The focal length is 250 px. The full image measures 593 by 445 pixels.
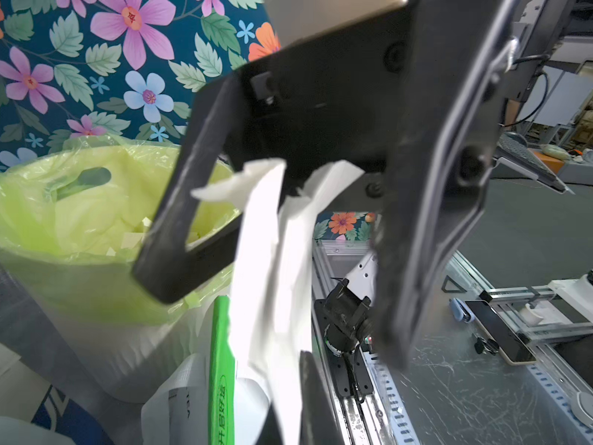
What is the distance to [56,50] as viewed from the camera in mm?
443

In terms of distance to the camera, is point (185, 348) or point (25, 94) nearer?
point (185, 348)

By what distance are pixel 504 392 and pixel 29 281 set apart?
770 mm

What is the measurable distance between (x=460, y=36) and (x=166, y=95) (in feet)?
1.894

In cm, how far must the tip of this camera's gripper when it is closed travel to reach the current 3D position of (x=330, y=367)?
43.9

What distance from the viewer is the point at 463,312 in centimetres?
62.7

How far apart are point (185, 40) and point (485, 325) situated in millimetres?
900

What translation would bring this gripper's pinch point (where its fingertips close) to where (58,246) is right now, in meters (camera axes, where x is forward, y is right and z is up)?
(0.239, -0.314, 0.021)

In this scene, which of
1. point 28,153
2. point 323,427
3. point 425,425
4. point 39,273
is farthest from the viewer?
point 28,153

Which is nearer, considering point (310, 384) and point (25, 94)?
point (310, 384)

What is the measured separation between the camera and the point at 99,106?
498 millimetres

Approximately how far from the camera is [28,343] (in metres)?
0.440

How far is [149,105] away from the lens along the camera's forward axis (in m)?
0.512

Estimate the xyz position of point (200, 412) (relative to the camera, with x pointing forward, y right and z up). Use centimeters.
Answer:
(20.6, -7.9, -14.7)

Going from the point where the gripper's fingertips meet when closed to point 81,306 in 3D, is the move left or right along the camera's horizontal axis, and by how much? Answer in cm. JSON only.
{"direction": "left", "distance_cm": 19.9}

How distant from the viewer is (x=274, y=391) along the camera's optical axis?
0.231ft

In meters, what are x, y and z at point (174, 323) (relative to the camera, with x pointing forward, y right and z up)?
(0.273, -0.132, -0.103)

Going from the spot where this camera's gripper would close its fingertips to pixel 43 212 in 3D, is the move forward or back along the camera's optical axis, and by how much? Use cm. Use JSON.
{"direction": "forward", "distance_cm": 21.6}

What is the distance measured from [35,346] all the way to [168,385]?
394 millimetres

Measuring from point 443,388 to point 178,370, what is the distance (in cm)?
50.4

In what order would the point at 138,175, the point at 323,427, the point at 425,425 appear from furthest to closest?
the point at 425,425
the point at 138,175
the point at 323,427

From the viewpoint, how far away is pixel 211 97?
97 millimetres

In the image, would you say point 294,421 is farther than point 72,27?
No

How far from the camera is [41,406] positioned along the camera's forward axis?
22.6cm

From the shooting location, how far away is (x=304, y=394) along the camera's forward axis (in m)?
0.070

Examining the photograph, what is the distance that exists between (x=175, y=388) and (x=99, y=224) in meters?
0.294

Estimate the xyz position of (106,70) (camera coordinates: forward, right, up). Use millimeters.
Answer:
(470, -349, 263)
